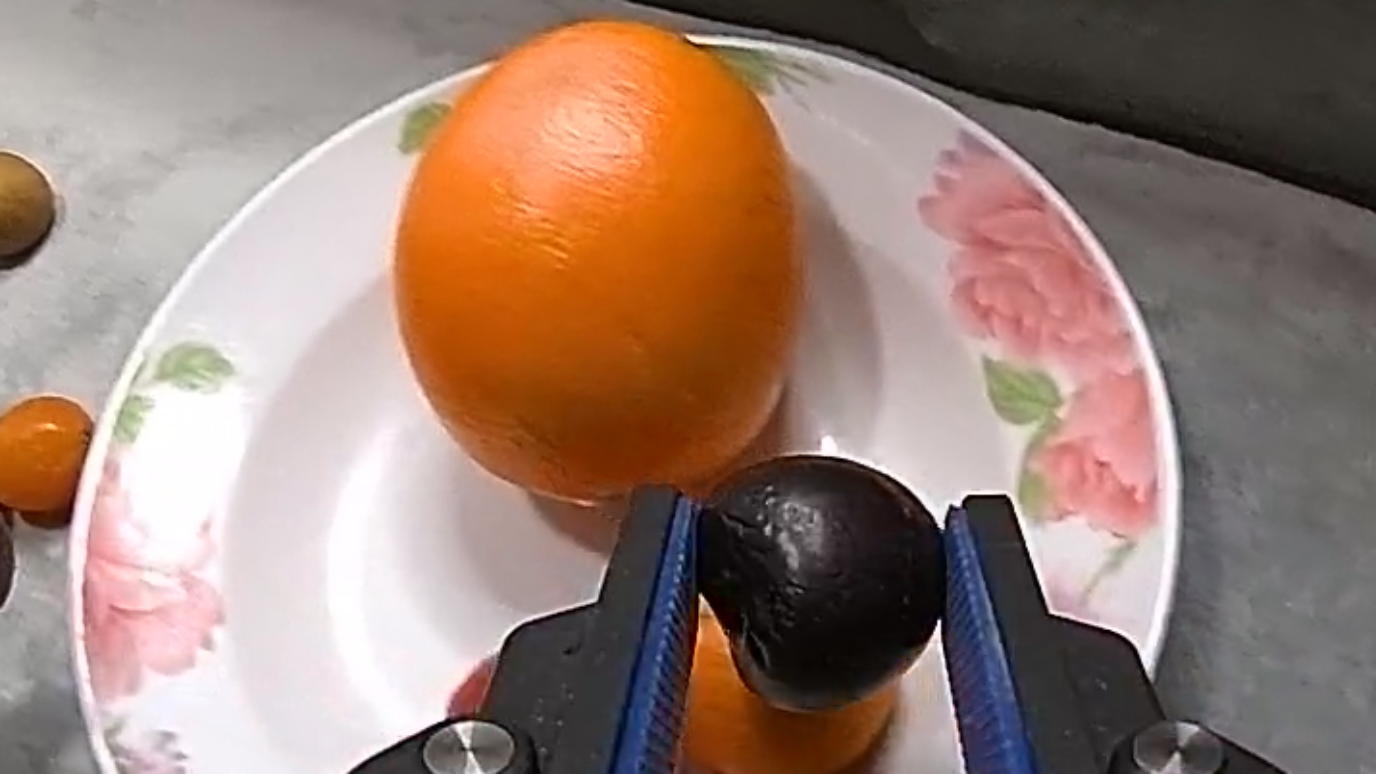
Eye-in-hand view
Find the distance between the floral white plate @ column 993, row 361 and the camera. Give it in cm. In camera coordinates, the floral white plate @ column 993, row 361 has a depth of 19.0 cm.
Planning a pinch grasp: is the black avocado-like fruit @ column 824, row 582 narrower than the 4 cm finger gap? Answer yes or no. Yes.
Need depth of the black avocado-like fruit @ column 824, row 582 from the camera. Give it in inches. In camera coordinates, the black avocado-like fruit @ column 824, row 582 has a depth of 4.5 in.
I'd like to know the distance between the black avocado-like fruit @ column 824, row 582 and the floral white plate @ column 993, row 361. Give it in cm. The distance of the black avocado-like fruit @ column 824, row 582 from the floral white plate @ column 993, row 361 is about 8.2 cm.
